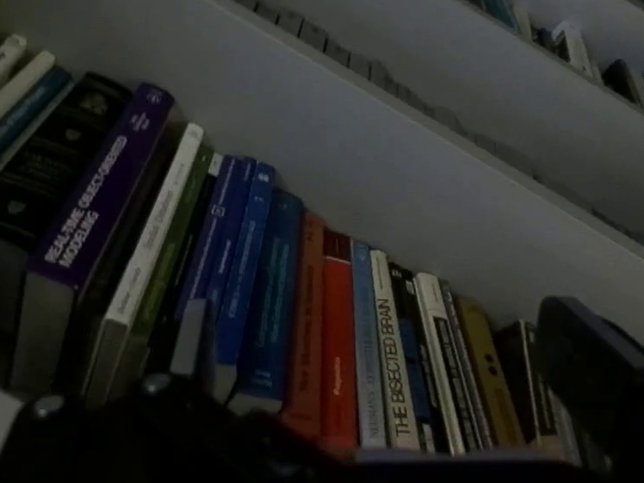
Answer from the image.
depth of the spot at pixel <463, 368>
(in centimeters) Roughly is fine.
=> Depth: 55cm.
depth of the spot at pixel <561, 152>
(in centimeters) Roughly is fine.
=> Depth: 87cm.
depth of the spot at pixel <59, 104>
(in centimeters) Roughly is fine.
=> Depth: 51cm.
